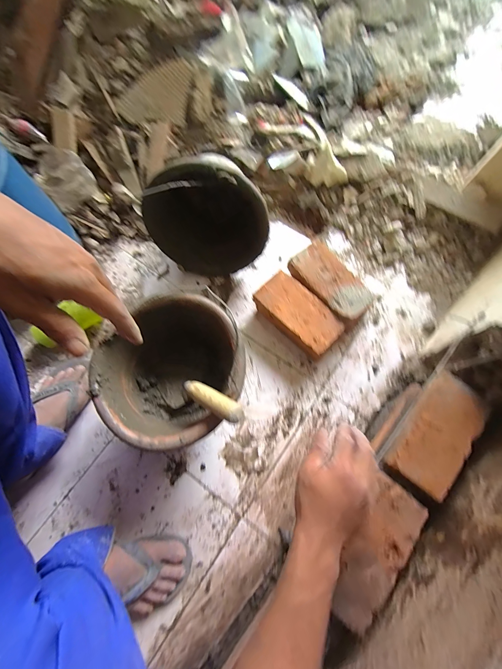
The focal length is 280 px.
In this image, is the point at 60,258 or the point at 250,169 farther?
the point at 250,169

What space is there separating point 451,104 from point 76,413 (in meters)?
1.321

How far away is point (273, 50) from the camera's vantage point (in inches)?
31.61

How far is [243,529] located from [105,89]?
1009 mm

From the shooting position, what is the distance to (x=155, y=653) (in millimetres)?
482

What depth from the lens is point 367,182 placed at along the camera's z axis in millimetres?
707

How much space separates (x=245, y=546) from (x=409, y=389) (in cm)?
44.4

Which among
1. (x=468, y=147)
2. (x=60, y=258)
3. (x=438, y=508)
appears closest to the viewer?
(x=60, y=258)

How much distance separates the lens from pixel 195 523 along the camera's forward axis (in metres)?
0.541

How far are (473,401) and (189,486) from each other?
529mm

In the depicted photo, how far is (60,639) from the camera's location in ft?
0.673

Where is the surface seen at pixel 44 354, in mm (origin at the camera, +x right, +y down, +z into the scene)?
(-467, 46, 640)

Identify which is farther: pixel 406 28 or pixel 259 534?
pixel 406 28

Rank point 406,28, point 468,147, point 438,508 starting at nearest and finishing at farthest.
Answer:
point 438,508 → point 468,147 → point 406,28

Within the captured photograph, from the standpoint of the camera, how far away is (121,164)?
703 mm

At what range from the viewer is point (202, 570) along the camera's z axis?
1.707 ft

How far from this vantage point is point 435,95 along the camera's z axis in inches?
34.73

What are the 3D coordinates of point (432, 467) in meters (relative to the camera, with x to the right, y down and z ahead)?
(0.287, 0.210, 0.447)

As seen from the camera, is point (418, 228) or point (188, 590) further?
point (418, 228)

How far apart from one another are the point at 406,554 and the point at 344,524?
17.1 centimetres

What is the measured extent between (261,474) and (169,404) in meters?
0.232

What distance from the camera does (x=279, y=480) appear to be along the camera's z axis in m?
0.563

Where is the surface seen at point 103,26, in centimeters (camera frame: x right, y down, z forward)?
(-33.6, -70.2, 64.6)
